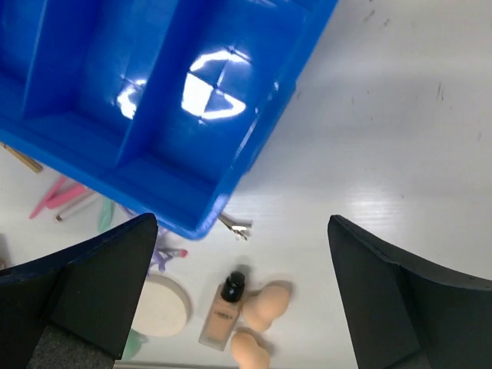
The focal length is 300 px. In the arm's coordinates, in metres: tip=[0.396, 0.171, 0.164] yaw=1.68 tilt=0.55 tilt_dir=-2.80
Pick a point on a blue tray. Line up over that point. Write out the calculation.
Blue tray: pixel (152, 100)
Spot straight below the gripper: (269, 152)
Error right in the picture: about -0.090 m
Error up in the picture: about 0.050 m
Picture right, in the arm's axes = (cos(yaw), sin(yaw)) = (cos(1.68), sin(1.68)) = (-0.109, 0.994)
Picture up, in the arm's axes = (-sin(yaw), cos(yaw)) = (-0.994, -0.109)
Move = error right * picture right + error up * picture up = -0.090 * (-0.109, 0.994) + 0.050 * (-0.994, -0.109) = (-0.040, -0.095) m
Goal = tip + move = (0.396, 0.171) + (-0.040, -0.095) = (0.356, 0.076) m
Distance to move = sqrt((-0.040)^2 + (-0.095)^2) = 0.103 m
Lined up before moving (within 0.02 m)? 0.103 >= 0.02, so no
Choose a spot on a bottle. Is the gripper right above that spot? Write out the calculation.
Bottle: pixel (223, 317)
Spot straight below the gripper: (269, 152)
Error right in the picture: about -0.044 m
Error up in the picture: about -0.178 m
Picture right, in the arm's axes = (cos(yaw), sin(yaw)) = (cos(1.68), sin(1.68)) = (-0.109, 0.994)
Picture up, in the arm's axes = (-sin(yaw), cos(yaw)) = (-0.994, -0.109)
Move = error right * picture right + error up * picture up = -0.044 * (-0.109, 0.994) + (-0.178) * (-0.994, -0.109) = (0.182, -0.024) m
Goal = tip + move = (0.396, 0.171) + (0.182, -0.024) = (0.578, 0.147) m
Distance to move = sqrt(0.182^2 + (-0.024)^2) = 0.184 m
Lined up (within 0.02 m)? 0.184 >= 0.02, so no
